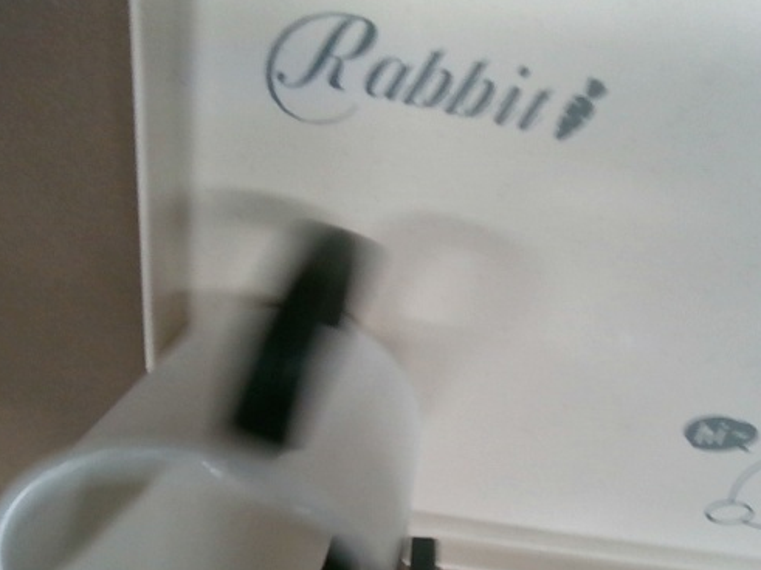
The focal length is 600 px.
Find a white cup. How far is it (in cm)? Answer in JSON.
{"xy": [174, 515], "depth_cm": 16.7}
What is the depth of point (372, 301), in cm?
18.8
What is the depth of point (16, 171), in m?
0.17
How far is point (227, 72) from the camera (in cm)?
15.2
